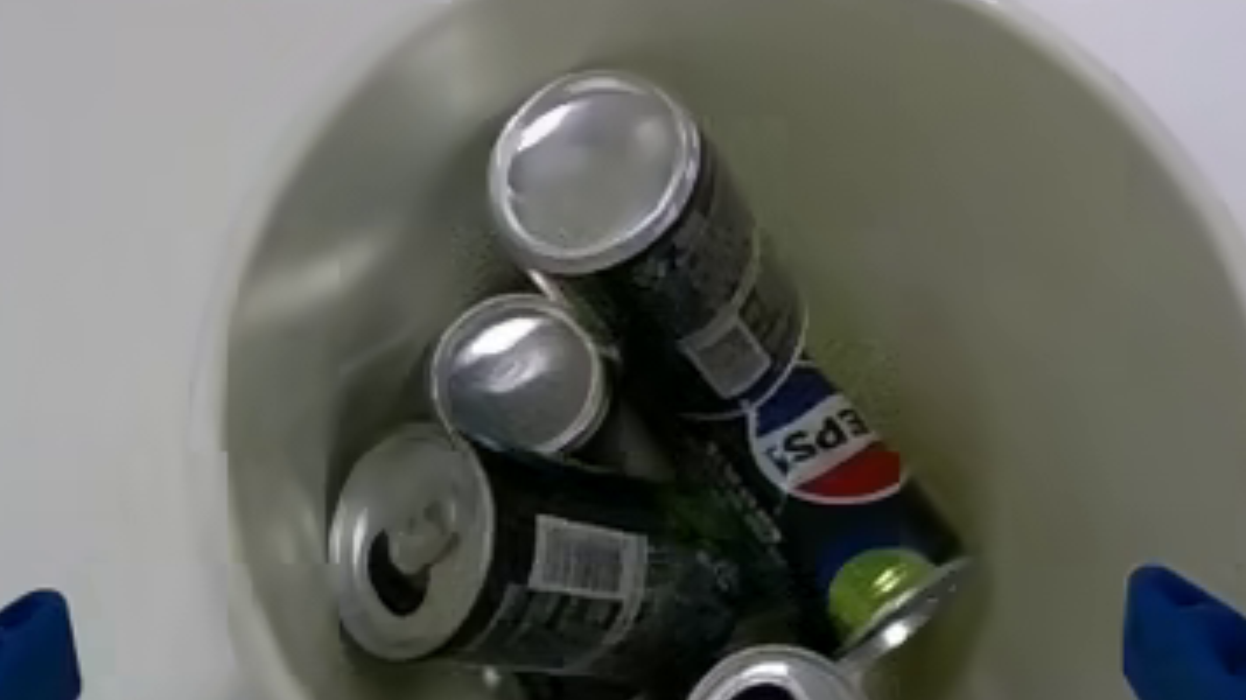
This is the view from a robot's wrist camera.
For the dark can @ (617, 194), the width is 4.6 centimeters.
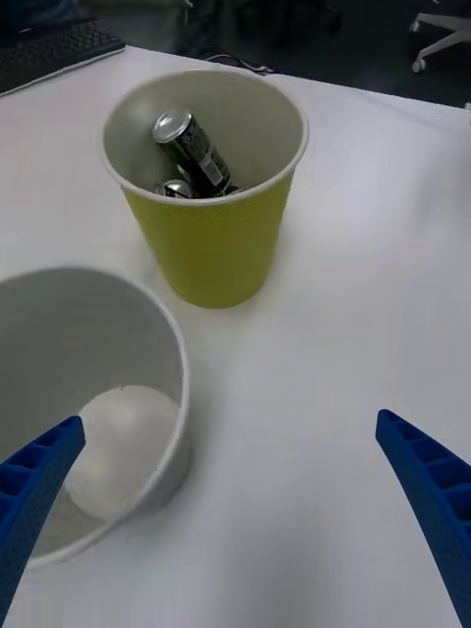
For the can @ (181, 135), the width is 4.5 centimeters.
